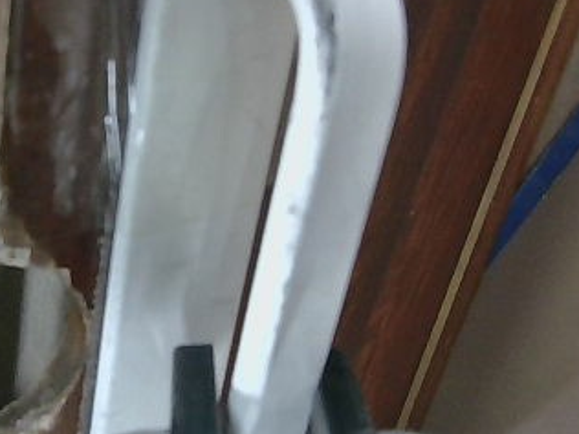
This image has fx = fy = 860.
1. Quick one: depth of point (433, 123)? Tell me briefly.
Relative to the camera, point (433, 123) sits at a depth of 242 mm.
2. Quick one: depth of point (8, 66)? Tell me briefly.
Relative to the camera, point (8, 66) sits at a depth of 115 mm.
3. Quick one: depth of point (90, 270)? Tell me briefly.
Relative to the camera, point (90, 270) sits at a depth of 139 mm.
4. Quick one: depth of point (347, 343)? Tell me briefly.
Relative to the camera, point (347, 343) sits at a depth of 273 mm.
5. Quick one: depth of point (541, 401)? Tell me briefly.
Relative to the camera, point (541, 401) sits at a depth of 297 mm.
6. Quick one: depth of point (420, 268)? Tell me briefly.
Relative to the camera, point (420, 268) sits at a depth of 277 mm.
7. Distance between point (433, 123) and point (46, 251) please
Tell me briefly.
distance from point (433, 123) to point (46, 251) is roughly 137 mm
8. What's the range from the camera to point (46, 251)? Tell me briefly.
The distance between the lens and point (46, 251) is 133 mm.
